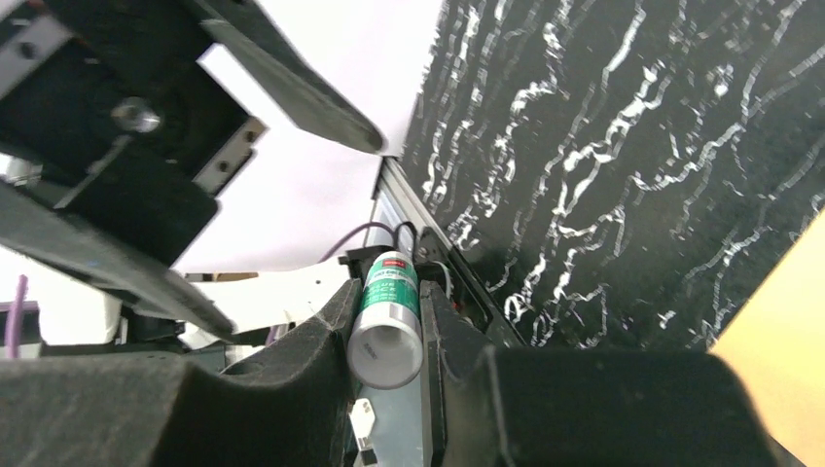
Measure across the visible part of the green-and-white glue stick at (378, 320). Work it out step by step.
Physical size ~ 1.5 cm
Opposite edges: (356, 320), (419, 320)
Apparent size = 419 - 356 = 63 px
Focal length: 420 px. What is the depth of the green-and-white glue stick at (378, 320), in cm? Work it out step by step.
Distance = focal length * physical size / apparent size = 420 * 1.5 / 63 = 10.0 cm
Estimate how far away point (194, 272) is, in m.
0.785
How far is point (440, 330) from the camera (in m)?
0.095
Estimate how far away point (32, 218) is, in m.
0.140
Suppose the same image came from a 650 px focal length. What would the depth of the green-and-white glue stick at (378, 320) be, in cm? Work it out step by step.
Distance = focal length * physical size / apparent size = 650 * 1.5 / 63 = 15.5 cm
